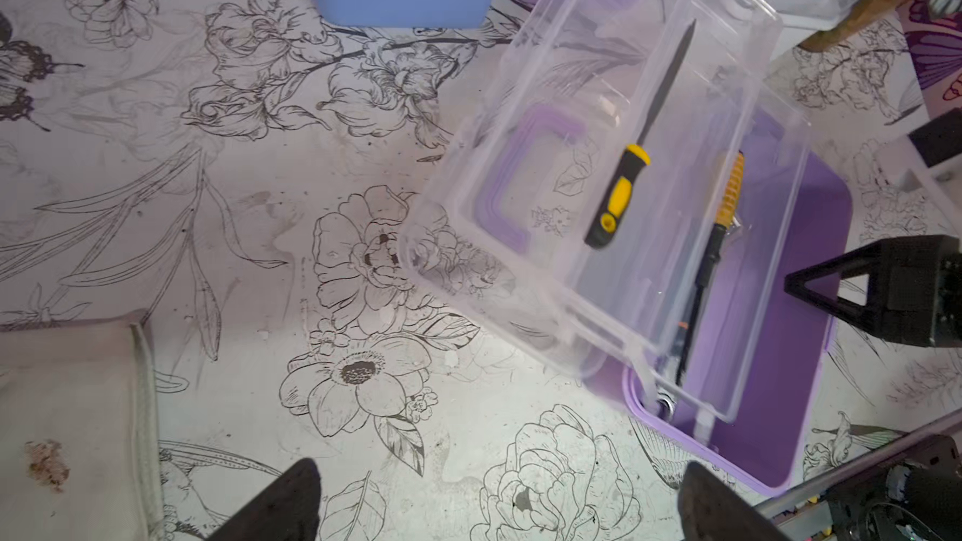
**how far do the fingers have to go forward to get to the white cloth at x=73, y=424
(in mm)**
85 mm.

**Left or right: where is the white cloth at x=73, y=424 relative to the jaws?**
Left.

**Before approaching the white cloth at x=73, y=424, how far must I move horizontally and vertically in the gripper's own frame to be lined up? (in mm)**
Left by 244 mm, down by 75 mm.

